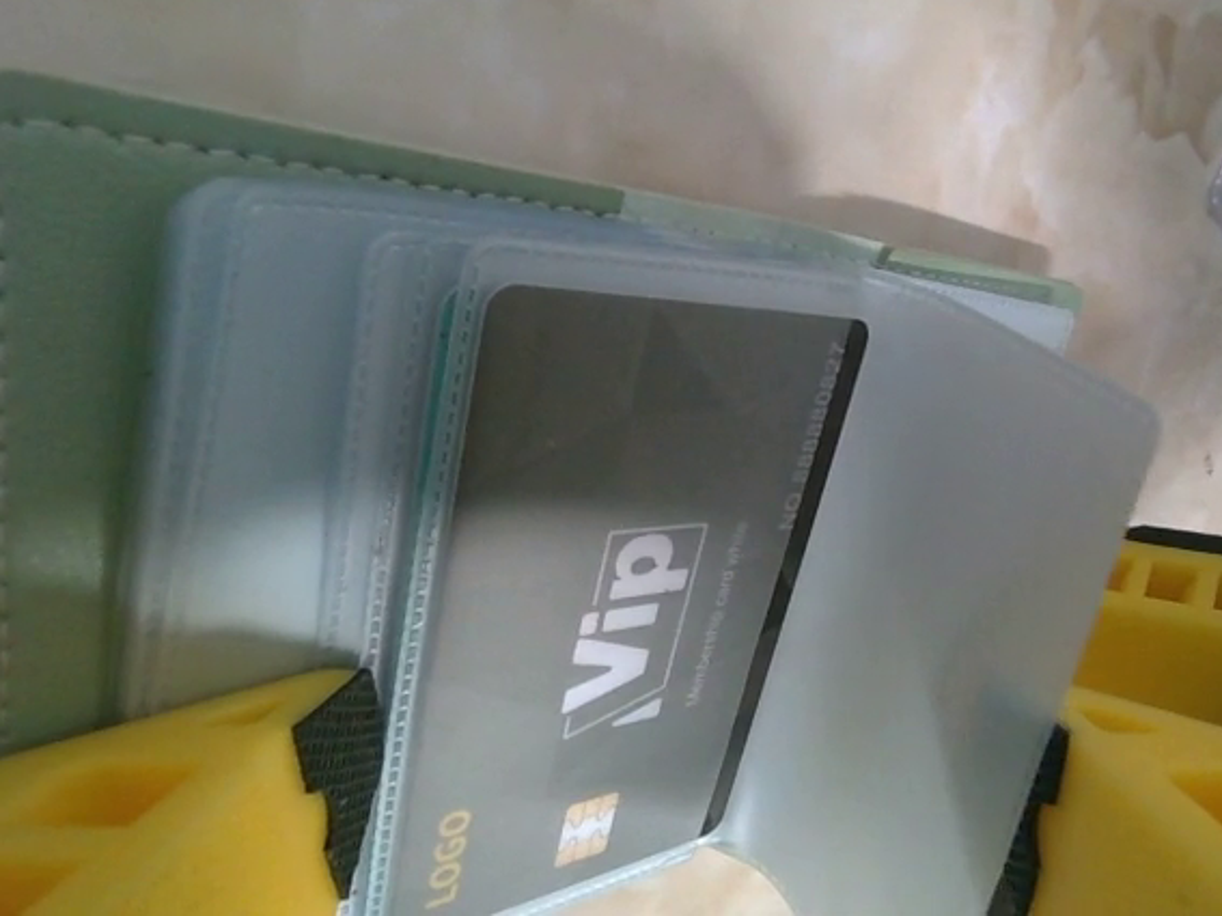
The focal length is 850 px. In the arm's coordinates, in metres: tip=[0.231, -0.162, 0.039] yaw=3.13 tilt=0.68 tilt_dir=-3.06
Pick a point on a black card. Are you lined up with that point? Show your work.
Black card: at (628, 617)
Going straight down, the gripper lands at: (588, 629)
Error right in the image ≈ 0.006 m
Error up in the image ≈ -0.001 m
Image right, in the arm's axes = (cos(yaw), sin(yaw)) = (cos(3.13), sin(3.13)) = (-1.000, 0.012)
Image up, in the arm's axes = (-sin(yaw), cos(yaw)) = (-0.012, -1.000)
Move = error right × image right + error up × image up = 0.006 × (-1.000, 0.012) + (-0.001) × (-0.012, -1.000) = (-0.006, 0.001) m
Goal = tip + move = (0.231, -0.162) + (-0.006, 0.001) = (0.225, -0.161) m
Length of the move = √((-0.006)² + 0.001²) = 0.006 m
Lined up (within 0.02 m)? 0.006 < 0.02, so yes
